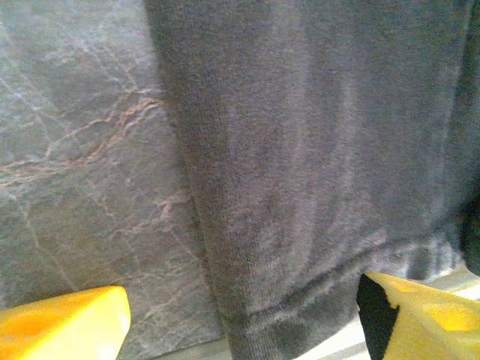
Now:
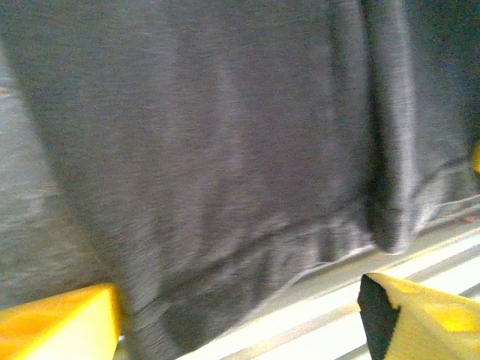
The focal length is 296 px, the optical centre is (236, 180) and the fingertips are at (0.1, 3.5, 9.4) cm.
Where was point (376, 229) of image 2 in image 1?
[468, 251]
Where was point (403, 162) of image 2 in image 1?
out of view
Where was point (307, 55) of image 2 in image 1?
[432, 77]
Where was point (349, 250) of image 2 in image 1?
[441, 270]
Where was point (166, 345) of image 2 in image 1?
[273, 350]
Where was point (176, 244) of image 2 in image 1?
[291, 257]
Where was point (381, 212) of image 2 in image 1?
[476, 235]
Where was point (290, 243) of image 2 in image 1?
[386, 260]
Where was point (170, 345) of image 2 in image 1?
[277, 351]
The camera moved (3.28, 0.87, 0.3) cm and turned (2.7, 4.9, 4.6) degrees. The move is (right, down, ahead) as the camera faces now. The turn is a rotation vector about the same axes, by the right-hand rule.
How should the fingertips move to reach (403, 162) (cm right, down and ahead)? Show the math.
Match in image 1: out of view, so can't triangulate
Estimated depth ≈ 13.1 cm
Right of the camera = (x − centre x) × depth ÷ focal length = (403 − 236) × 13.1 ÷ 296 = 7.4 cm
Down from the camera = (y − centre y) × depth ÷ focal length = (162 − 180) × 13.1 ÷ 296 = -0.8 cm
From the fingertips = (right, down, depth) − fingertips = (7.4, -0.8, 13.1) − (0.1, 3.5, 9.4) = (7.3, -4.3, 3.7) cm
Would the fingertips close on that exact spot? no
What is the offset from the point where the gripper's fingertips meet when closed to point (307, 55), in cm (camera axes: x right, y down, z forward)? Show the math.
Match in image 1: (432, 77)
Lens distortion: small
Corrected for the turn = (432, 77) rotated by (-2.7, -4.9, -4.6) degrees = (387, 84)
Shift in x = 387 − 307 = 80 px
Pixels from centre = 387 − 236 = 151 px
Depth = (focal length × move right − pixels from centre × move ahead) ÷ shift = (296 × 3.28 − 151 × 0.3) ÷ 80 = (970.88 − 45.3) ÷ 80 = 925.58 ÷ 80 = 11.6 cm
Right of the camera = (x − centre x) × depth ÷ focal length = (307 − 236) × 11.6 ÷ 296 = 2.8 cm
Down from the camera = (y − centre y) × depth ÷ focal length = (55 − 180) × 11.6 ÷ 296 = -4.9 cm
From the fingertips = (right, down, depth) − fingertips = (2.8, -4.9, 11.6) − (0.1, 3.5, 9.4) = (2.7, -8.4, 2.2) cm
Would the fingertips close on that exact spot? no
